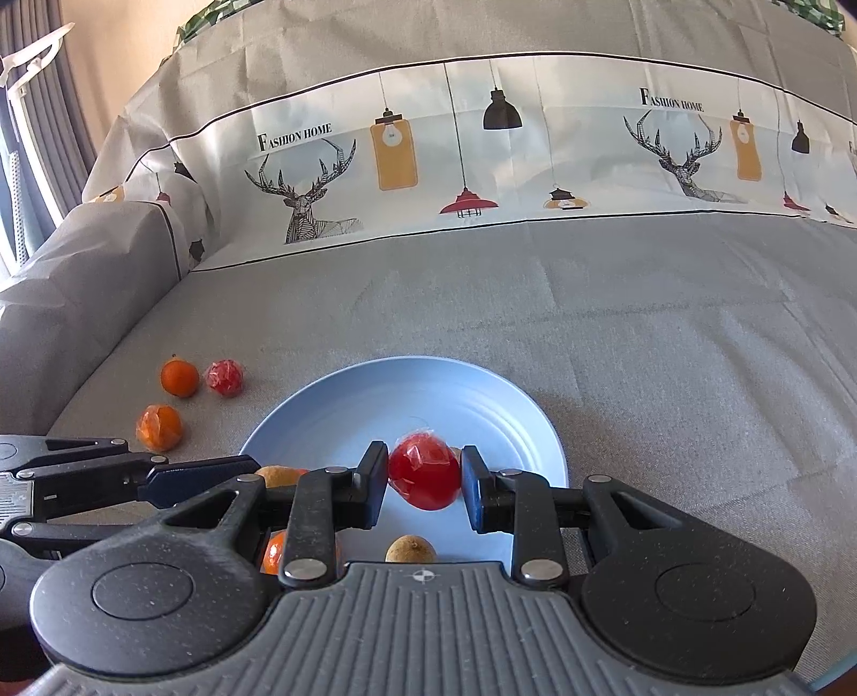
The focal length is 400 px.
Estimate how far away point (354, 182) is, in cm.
56.6
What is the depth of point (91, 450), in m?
0.13
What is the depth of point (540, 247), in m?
0.42
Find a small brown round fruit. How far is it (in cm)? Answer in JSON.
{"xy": [408, 549], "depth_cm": 17.1}
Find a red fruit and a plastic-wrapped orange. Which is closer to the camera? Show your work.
Red fruit: pixel (423, 467), depth ≈ 13.2 cm
Plastic-wrapped orange: pixel (159, 426), depth ≈ 26.3 cm
Compare the depths: 13.2 < 26.3
Answer: red fruit
